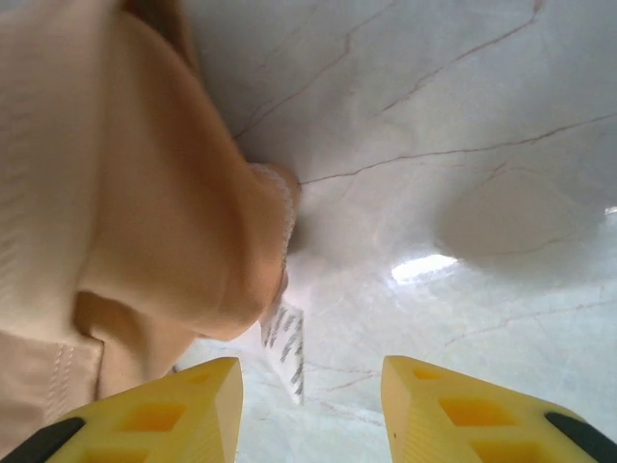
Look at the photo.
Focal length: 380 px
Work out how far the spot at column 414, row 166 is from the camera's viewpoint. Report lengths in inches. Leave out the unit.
4

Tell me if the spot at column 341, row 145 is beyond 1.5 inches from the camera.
Yes.

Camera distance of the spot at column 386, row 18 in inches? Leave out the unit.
3

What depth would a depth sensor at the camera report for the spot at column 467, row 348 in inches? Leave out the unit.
4

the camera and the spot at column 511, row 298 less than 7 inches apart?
Yes.

